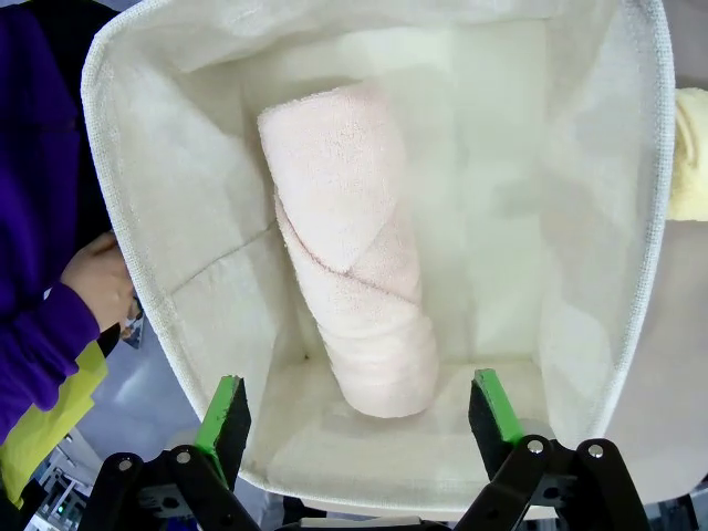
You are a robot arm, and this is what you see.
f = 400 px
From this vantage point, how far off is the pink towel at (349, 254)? 21.3 centimetres
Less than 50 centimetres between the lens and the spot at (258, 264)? Yes
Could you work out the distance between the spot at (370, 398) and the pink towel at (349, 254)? 10.7 centimetres
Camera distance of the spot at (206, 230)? 21.1 centimetres
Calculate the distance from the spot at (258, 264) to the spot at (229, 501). 18.9 centimetres
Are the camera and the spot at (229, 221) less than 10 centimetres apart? No
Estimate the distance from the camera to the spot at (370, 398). 26.2 centimetres
